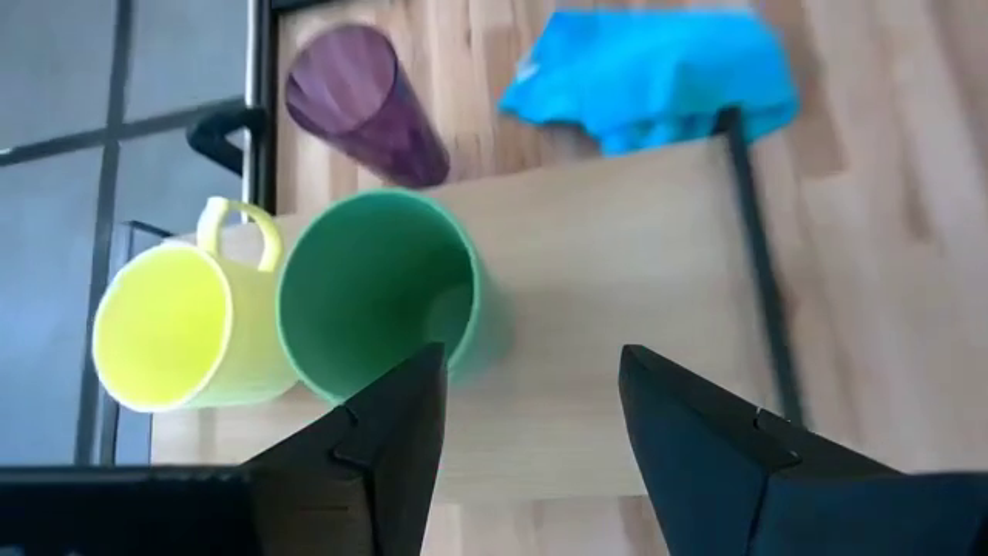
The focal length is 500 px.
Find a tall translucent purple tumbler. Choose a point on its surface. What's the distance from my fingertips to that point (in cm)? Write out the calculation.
Where the fingertips would meet: at (543, 369), depth ~ 11.0 cm
Tall translucent purple tumbler: at (351, 102), depth ~ 38.3 cm
Ahead = object depth - fingertip depth = 38.3 - 11.0 = 27.3 cm
Right of the fingertips ~ -12.3 cm
Down from the fingertips ~ -15.7 cm
Total distance = sqrt(ahead**2 + right**2 + down**2) = sqrt(27.3**2 + (-12.3)**2 + (-15.7)**2) = 33.8 cm
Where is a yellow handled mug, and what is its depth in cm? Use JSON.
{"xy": [187, 346], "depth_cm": 29.8}
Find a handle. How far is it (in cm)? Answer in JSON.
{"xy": [235, 118], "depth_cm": 53.1}
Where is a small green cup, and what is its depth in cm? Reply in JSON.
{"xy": [386, 291], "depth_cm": 25.6}
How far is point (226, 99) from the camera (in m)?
1.745
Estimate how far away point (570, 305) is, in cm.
29.7
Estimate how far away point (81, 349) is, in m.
1.689
